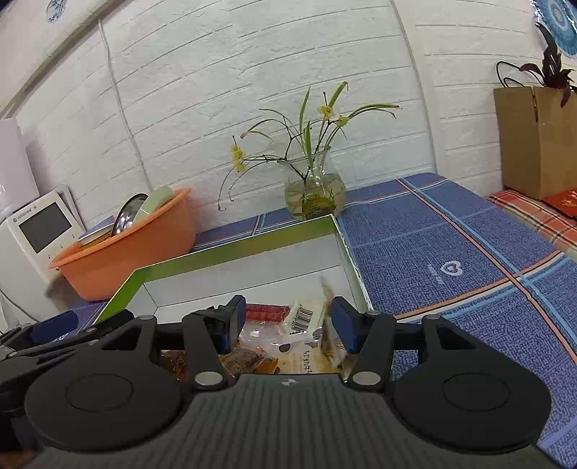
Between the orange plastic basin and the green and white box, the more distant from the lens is the orange plastic basin.
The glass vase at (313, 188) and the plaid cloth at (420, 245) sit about 20.8 cm from each other.
